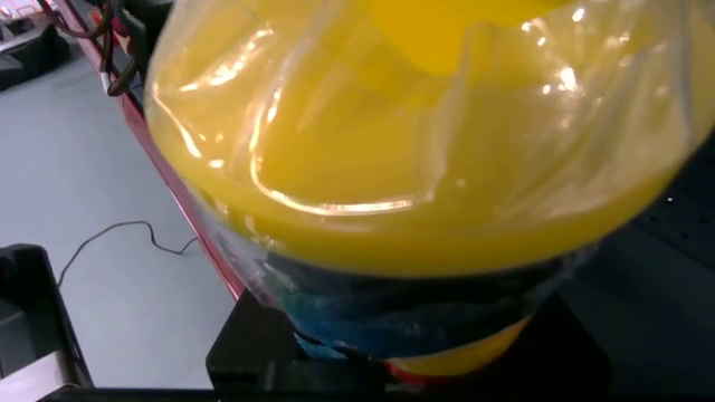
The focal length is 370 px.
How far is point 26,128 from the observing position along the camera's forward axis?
1950mm

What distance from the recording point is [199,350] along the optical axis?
117.2 cm

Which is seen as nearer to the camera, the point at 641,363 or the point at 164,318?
the point at 641,363

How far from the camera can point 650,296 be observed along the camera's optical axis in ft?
0.894

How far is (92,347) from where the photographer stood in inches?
47.95

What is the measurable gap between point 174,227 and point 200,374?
59.9cm

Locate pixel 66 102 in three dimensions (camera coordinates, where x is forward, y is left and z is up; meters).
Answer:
(2.051, 1.624, 0.552)

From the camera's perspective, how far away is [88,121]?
1930 millimetres

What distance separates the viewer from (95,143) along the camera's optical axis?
182.0cm

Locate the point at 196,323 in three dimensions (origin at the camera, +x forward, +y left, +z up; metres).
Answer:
(1.224, 0.534, -0.411)

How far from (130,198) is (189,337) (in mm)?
737

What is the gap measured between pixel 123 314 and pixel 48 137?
1.221m

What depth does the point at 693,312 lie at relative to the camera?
0.264 metres

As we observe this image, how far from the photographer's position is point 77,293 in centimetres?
134.8

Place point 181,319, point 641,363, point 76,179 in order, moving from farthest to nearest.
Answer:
point 76,179, point 181,319, point 641,363

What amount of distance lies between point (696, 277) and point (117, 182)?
1.911 m

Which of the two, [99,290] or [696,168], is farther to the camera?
[99,290]

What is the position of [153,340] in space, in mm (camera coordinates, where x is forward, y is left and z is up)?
(1212, 670, -463)

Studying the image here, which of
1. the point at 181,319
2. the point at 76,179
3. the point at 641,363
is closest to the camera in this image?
the point at 641,363

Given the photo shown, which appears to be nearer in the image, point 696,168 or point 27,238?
point 696,168

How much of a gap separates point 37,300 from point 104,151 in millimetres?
1522

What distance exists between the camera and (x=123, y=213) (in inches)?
60.50

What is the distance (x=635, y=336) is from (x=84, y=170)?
2088mm
